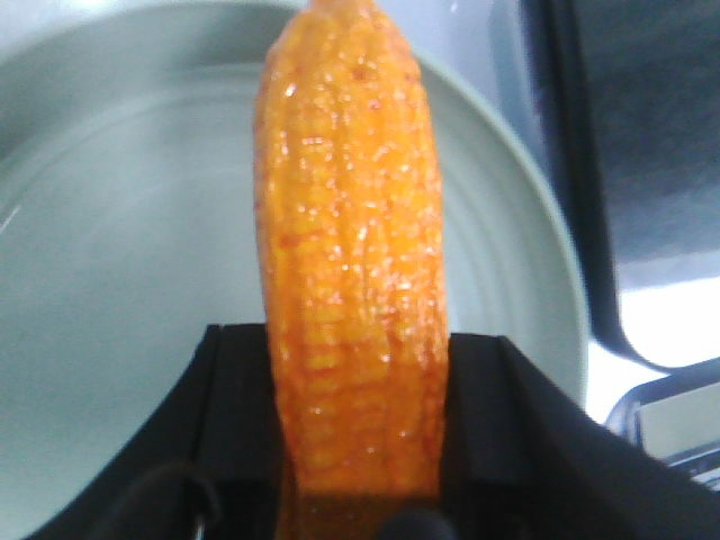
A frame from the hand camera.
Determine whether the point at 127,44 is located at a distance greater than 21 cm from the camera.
No.

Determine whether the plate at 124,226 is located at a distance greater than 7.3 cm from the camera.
Yes.

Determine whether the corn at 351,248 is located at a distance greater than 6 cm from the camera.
Yes.

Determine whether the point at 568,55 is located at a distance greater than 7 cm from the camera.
Yes.

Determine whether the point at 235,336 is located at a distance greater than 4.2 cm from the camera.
Yes.

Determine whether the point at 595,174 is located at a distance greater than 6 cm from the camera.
Yes.

